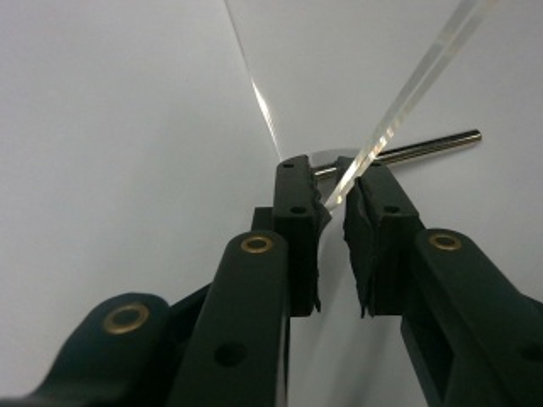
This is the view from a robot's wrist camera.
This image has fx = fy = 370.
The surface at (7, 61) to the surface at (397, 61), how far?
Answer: 0.163m
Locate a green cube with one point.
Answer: no green cube in view
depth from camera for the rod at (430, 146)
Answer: 0.130m
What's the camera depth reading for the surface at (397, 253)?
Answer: 0.080m
